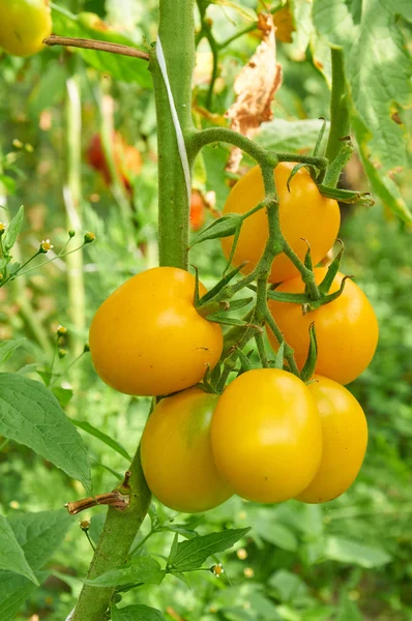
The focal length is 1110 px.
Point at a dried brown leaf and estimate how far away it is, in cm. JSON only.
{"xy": [255, 89], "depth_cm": 68.0}
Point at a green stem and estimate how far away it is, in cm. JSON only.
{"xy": [74, 217], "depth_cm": 114.8}
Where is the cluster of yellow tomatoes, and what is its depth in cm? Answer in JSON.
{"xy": [258, 403], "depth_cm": 52.3}
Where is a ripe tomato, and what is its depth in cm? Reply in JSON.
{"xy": [267, 436], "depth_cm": 52.0}
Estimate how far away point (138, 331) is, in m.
0.55
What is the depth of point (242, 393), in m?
0.53
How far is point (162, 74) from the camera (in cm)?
58.8
